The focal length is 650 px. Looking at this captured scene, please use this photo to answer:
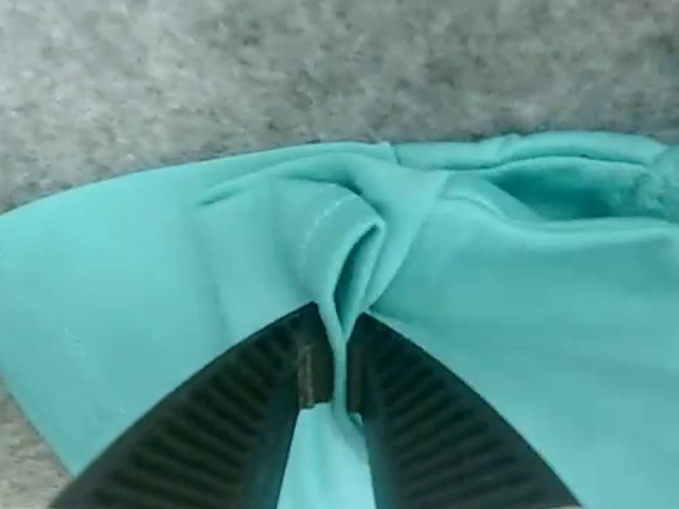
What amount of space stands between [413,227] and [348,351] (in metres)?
0.03

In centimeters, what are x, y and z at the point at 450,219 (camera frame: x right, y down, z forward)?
(2.1, -0.6, 12.1)

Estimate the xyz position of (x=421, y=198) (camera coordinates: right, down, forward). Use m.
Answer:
(0.015, -0.010, 0.118)

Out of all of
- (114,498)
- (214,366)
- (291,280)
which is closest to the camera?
(114,498)

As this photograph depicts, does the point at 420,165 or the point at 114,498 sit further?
the point at 420,165

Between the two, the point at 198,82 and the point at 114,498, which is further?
the point at 198,82

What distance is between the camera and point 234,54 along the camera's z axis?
117 mm

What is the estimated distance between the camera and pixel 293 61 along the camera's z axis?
0.12 metres

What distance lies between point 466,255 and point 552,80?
0.04 m

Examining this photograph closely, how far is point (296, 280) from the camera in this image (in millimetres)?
130

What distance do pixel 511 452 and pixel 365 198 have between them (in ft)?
0.17

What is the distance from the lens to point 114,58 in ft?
0.39

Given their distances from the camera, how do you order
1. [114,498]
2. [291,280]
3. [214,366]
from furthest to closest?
[291,280]
[214,366]
[114,498]

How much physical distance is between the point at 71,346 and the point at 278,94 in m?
0.07

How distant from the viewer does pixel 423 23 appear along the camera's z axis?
0.11m

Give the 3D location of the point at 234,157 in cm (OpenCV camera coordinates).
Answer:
(-2.0, -1.8, 12.5)

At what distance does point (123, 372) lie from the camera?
0.15m

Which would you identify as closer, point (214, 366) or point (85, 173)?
point (214, 366)

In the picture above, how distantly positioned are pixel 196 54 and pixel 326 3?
25 mm

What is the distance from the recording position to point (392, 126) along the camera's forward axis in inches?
4.78

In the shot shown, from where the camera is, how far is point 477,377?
14.5cm

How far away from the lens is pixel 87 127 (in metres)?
0.13

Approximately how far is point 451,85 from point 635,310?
59 millimetres
